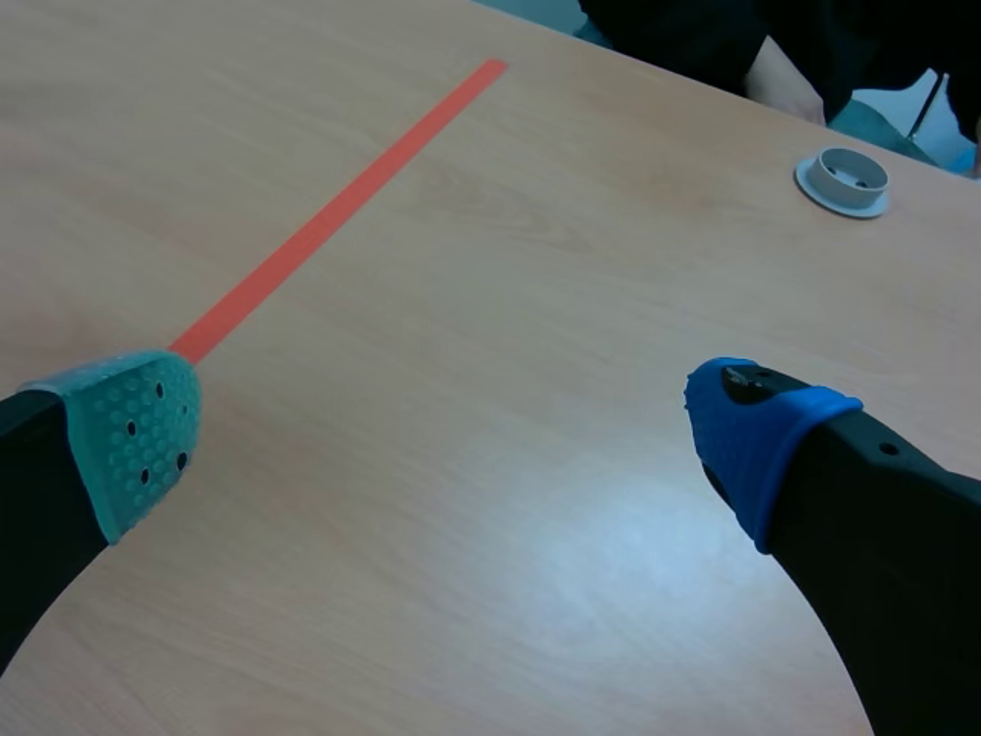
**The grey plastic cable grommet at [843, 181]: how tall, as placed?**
2 centimetres.

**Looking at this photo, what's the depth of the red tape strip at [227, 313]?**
34 centimetres.

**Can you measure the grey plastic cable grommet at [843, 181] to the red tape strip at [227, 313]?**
47 centimetres.

